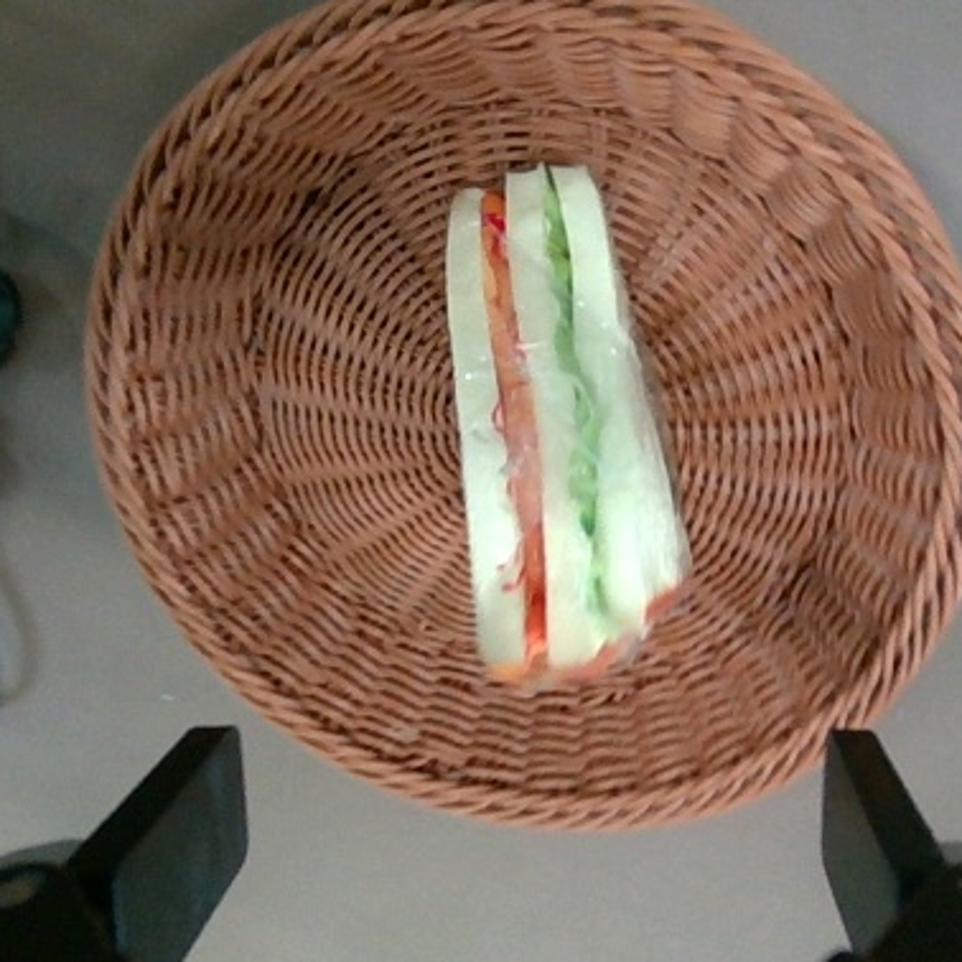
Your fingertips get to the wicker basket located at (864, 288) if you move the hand 0.088 metres right, 0.070 metres up and 0.149 metres forward.
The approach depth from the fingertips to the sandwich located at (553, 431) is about 0.106 metres.
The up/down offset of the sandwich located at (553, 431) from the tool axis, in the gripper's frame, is 0.034 metres up.
